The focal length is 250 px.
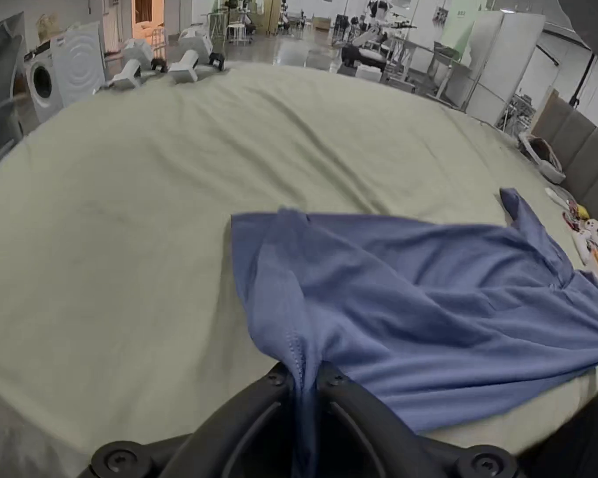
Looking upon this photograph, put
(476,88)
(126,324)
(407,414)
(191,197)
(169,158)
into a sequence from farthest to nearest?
(476,88) > (169,158) > (191,197) > (126,324) > (407,414)

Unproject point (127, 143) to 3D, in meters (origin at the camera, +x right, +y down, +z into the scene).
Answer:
(-0.309, -0.179, 0.364)

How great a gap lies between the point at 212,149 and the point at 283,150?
110mm

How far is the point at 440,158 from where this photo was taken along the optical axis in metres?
0.466

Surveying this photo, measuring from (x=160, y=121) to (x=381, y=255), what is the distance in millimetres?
476

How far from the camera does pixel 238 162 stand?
1.114 ft

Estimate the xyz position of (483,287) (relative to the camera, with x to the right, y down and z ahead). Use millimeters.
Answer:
(220, 55, 240)

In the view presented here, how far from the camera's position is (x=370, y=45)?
10.534ft

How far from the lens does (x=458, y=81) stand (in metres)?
2.940

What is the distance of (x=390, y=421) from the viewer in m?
0.057

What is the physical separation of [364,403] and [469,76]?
14.329ft

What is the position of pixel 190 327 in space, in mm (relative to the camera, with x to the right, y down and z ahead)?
(-91, 72, 186)

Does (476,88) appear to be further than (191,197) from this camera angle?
Yes

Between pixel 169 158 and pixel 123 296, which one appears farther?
pixel 169 158

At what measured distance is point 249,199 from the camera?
29.2cm

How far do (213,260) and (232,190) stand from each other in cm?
10.6

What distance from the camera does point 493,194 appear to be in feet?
1.376

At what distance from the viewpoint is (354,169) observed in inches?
14.39

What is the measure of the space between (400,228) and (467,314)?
0.123m

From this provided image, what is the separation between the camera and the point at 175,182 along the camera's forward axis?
0.299 m

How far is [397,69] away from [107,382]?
4841 millimetres

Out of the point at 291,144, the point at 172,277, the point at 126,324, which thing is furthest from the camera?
the point at 291,144

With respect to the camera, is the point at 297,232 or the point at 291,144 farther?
the point at 291,144
